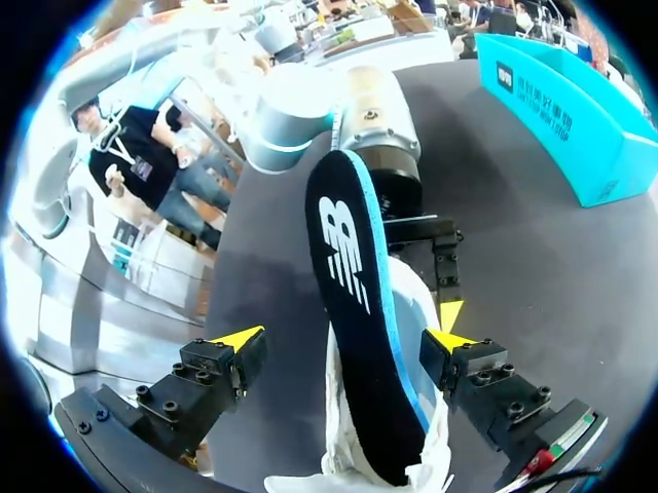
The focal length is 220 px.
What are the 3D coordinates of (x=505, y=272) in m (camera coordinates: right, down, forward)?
(0.170, 0.021, 0.181)

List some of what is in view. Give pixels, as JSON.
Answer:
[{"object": "insole", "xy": [355, 289]}]

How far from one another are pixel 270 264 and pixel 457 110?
1.423 ft

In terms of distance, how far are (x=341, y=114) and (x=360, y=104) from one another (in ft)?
0.088

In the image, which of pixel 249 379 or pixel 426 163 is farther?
pixel 426 163

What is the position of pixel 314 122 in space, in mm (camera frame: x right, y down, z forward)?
(-37, -161, 232)

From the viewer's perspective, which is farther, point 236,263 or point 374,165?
point 236,263

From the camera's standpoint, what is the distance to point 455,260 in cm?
17.3

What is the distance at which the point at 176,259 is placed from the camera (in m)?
0.863

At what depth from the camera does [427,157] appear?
283 mm

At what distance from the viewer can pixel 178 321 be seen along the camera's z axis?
533 mm

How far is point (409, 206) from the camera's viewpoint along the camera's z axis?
16.8 centimetres

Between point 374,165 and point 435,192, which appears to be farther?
point 435,192

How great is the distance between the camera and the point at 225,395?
0.062 meters

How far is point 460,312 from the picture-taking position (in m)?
0.188

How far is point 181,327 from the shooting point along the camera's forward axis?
529mm

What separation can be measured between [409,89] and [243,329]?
596 mm

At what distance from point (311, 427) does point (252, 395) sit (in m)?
0.101
